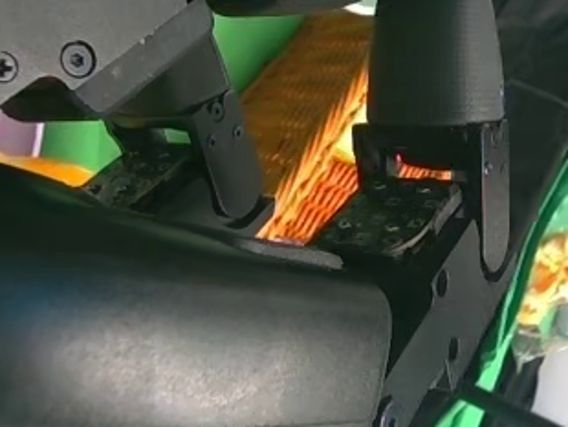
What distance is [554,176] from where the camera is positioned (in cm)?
98.2

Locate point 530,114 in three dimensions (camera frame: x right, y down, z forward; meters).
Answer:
(0.369, -0.147, 1.021)

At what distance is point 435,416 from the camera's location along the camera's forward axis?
0.870 metres

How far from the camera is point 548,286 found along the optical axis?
992 mm

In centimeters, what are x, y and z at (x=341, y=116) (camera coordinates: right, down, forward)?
(3.0, -5.0, 36.2)

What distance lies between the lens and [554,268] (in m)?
0.988

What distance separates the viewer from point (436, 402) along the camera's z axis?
0.877 metres

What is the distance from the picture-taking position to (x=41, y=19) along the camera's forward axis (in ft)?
0.313

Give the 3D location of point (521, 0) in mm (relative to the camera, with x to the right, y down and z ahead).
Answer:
(389, -350, 1105)

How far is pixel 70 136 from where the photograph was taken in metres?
0.318

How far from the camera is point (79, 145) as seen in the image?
0.325 m

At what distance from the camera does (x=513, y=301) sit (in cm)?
98.0
